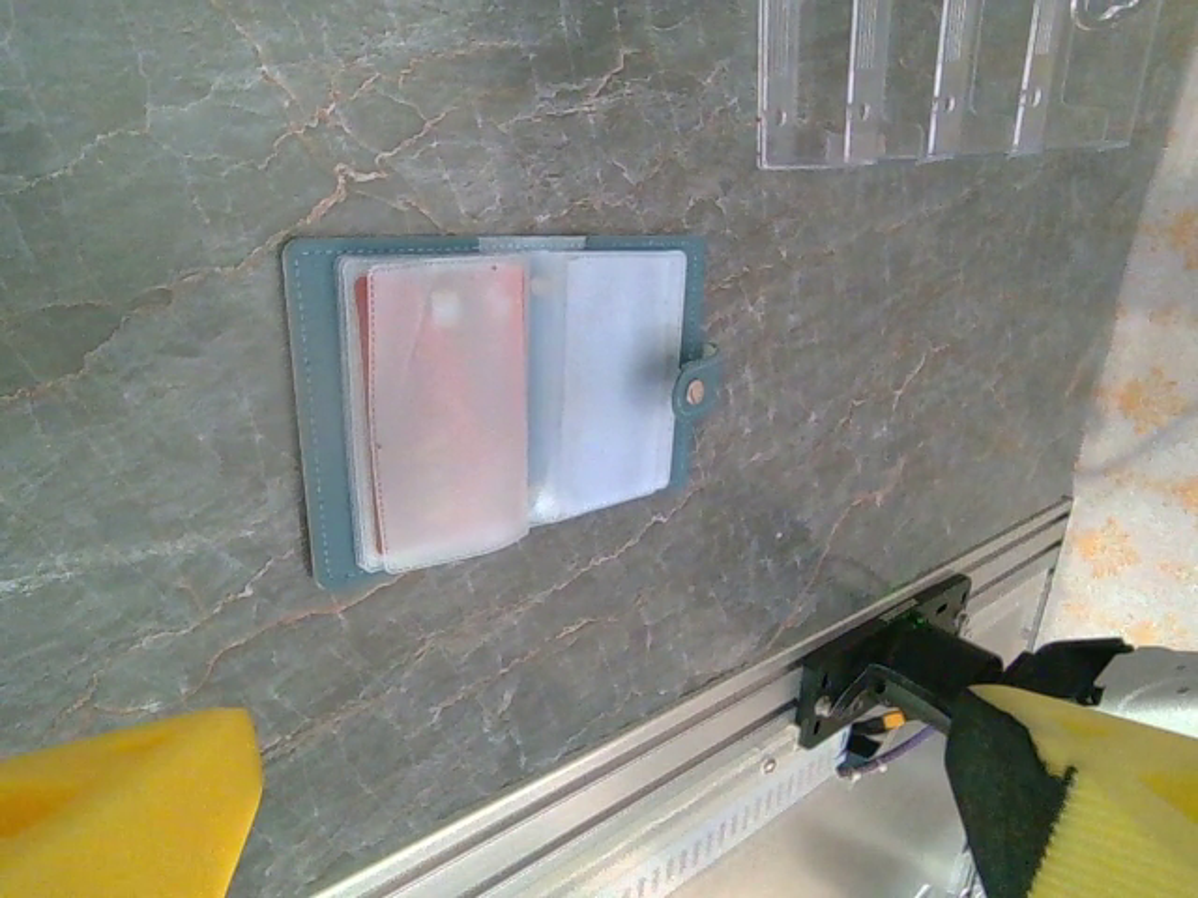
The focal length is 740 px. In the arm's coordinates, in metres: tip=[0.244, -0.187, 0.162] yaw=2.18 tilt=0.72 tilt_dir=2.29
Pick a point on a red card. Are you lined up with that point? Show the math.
Red card: at (446, 403)
Spot straight below the gripper: (239, 428)
Offset right in the picture: about 0.054 m
Offset up in the picture: about -0.001 m
Picture right, in the arm's axes = (cos(yaw), sin(yaw)) = (cos(2.18), sin(2.18)) = (-0.572, 0.820)
Picture up, in the arm's axes = (-sin(yaw), cos(yaw)) = (-0.820, -0.572)
Move = offset right * picture right + offset up * picture up = 0.054 * (-0.572, 0.820) + (-0.001) * (-0.820, -0.572) = (-0.030, 0.045) m
New position = tip + move = (0.244, -0.187) + (-0.030, 0.045) = (0.214, -0.142) m
Distance to move = sqrt((-0.030)^2 + 0.045^2) = 0.054 m
Lined up (within 0.02 m)? 0.054 >= 0.02, so no
